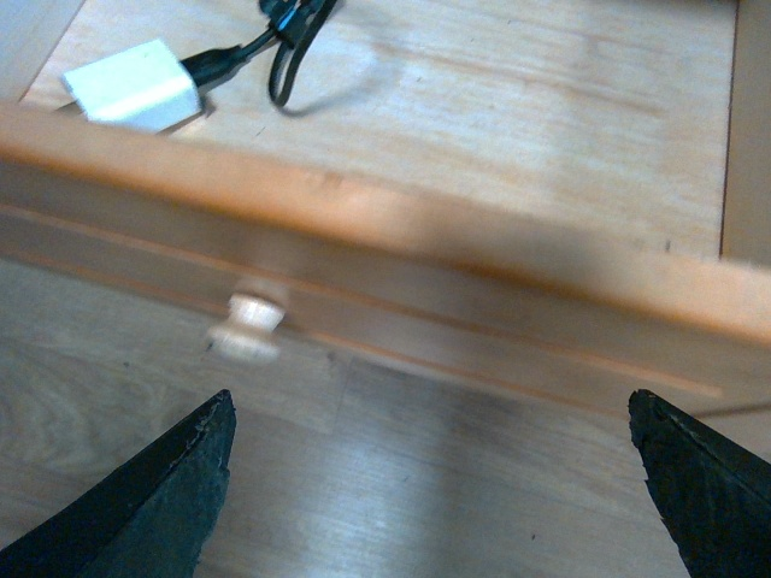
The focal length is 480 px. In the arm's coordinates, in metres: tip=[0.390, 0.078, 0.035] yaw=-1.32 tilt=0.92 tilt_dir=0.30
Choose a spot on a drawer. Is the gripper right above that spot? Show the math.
Drawer: pixel (477, 143)
Going straight down, the gripper lands at: (416, 473)
Gap right in the image ≈ 0.029 m
Gap up in the image ≈ 0.133 m
Image right, in the arm's axes = (cos(yaw), sin(yaw)) = (cos(-1.32), sin(-1.32)) = (0.248, -0.969)
Image up, in the arm's axes = (-sin(yaw), cos(yaw)) = (0.969, 0.248)
Move = gap right × image right + gap up × image up = 0.029 × (0.248, -0.969) + 0.133 × (0.969, 0.248) = (0.136, 0.005) m
New position = tip + move = (0.390, 0.078) + (0.136, 0.005) = (0.526, 0.083) m
Distance to move = √(0.136² + 0.005²) = 0.136 m
Lined up (within 0.02 m)? 0.136 ≥ 0.02, so no
